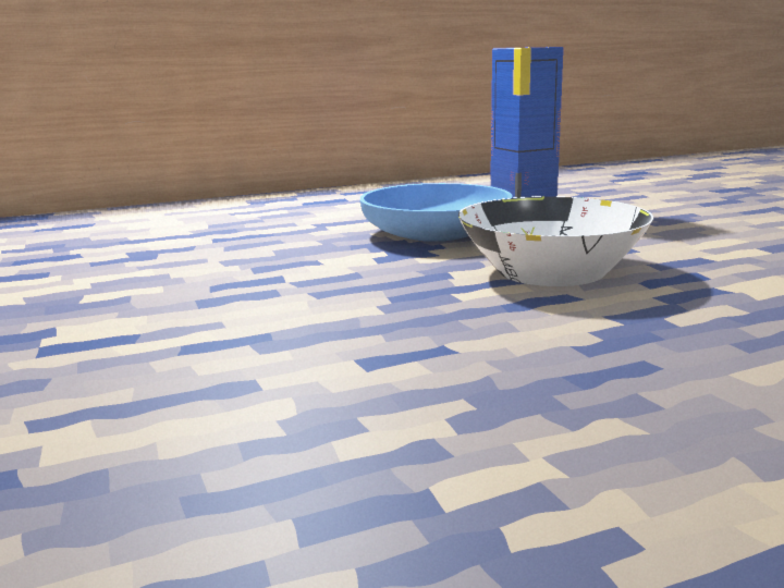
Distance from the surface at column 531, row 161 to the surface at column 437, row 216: 0.17 m
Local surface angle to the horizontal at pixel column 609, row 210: 62°
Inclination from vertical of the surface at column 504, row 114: 0°
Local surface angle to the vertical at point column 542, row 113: 0°
